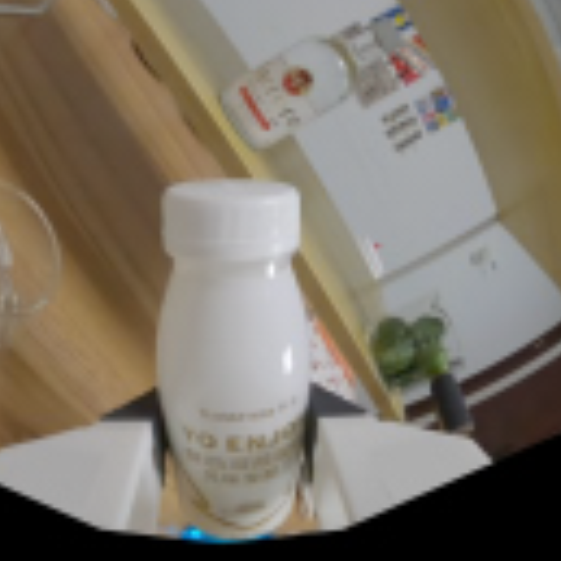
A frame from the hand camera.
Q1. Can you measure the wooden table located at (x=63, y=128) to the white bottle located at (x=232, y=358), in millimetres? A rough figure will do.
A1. 306 millimeters

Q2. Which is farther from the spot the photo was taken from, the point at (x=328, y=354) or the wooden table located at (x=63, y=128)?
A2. The point at (x=328, y=354)

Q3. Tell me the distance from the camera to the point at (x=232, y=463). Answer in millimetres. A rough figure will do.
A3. 102 millimeters

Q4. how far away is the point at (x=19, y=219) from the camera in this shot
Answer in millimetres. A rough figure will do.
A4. 146 millimeters

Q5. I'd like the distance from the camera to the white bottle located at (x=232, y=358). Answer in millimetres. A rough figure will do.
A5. 91 millimeters

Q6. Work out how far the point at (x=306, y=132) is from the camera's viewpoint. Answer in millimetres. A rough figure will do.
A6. 1911 millimeters

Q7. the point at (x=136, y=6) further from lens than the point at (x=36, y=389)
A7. No

